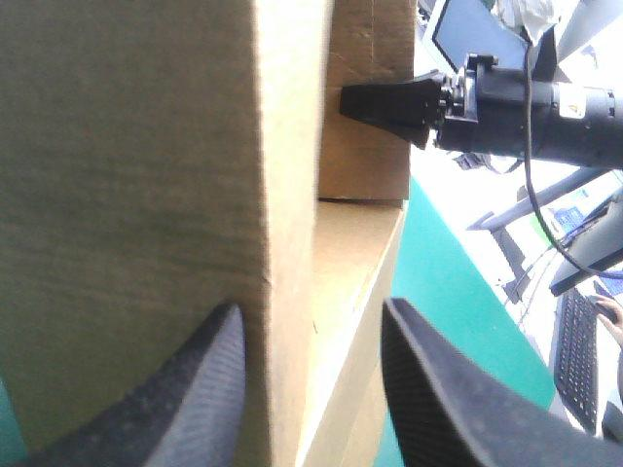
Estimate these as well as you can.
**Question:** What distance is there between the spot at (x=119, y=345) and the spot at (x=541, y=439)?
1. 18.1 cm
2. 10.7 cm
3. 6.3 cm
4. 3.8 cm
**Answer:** 2

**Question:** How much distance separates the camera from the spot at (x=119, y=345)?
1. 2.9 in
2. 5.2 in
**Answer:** 2

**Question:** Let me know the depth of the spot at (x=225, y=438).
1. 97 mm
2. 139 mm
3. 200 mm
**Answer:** 1

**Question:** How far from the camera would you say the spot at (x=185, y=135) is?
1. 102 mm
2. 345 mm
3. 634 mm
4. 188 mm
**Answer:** 1

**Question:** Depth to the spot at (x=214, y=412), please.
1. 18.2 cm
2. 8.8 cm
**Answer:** 2

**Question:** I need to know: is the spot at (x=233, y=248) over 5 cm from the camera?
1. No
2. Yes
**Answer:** 2

